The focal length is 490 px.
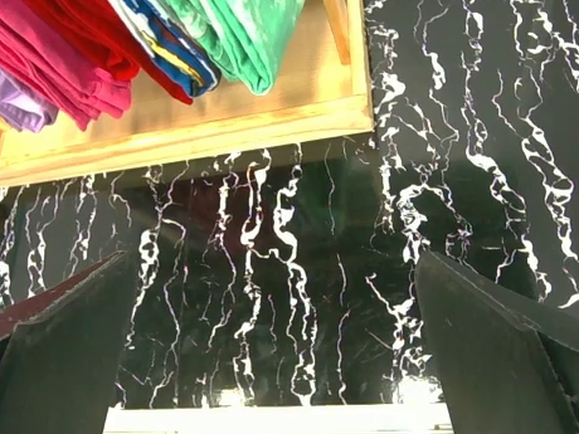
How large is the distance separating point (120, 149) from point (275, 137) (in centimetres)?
19.3

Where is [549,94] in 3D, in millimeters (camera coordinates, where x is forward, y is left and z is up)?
(524, -278, 131)

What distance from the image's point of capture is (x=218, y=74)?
48.3 centimetres

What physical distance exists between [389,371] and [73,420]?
0.403m

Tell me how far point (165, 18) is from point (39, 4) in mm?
105

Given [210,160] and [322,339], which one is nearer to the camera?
[322,339]

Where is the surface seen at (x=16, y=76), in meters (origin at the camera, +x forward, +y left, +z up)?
(0.452, 0.257, 0.133)

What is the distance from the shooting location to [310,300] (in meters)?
0.514

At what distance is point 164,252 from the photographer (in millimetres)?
583

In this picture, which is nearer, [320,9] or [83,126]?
[83,126]

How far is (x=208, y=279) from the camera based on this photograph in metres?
0.555

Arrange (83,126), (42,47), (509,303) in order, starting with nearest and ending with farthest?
(509,303), (42,47), (83,126)

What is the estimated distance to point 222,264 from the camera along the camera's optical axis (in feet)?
1.825

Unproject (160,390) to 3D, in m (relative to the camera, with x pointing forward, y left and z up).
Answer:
(0.523, 0.137, -0.183)

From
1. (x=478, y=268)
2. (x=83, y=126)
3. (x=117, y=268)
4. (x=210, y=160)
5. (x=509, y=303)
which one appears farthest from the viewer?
(x=210, y=160)

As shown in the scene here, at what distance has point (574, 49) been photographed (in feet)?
1.754

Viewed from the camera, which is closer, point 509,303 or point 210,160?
point 509,303

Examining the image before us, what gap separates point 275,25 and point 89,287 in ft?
1.231

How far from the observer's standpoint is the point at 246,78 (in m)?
0.443

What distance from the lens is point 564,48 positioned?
1.766 ft

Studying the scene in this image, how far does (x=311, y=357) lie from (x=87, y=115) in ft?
1.135

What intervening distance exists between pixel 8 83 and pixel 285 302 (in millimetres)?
363

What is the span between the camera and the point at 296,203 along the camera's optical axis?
0.559 meters
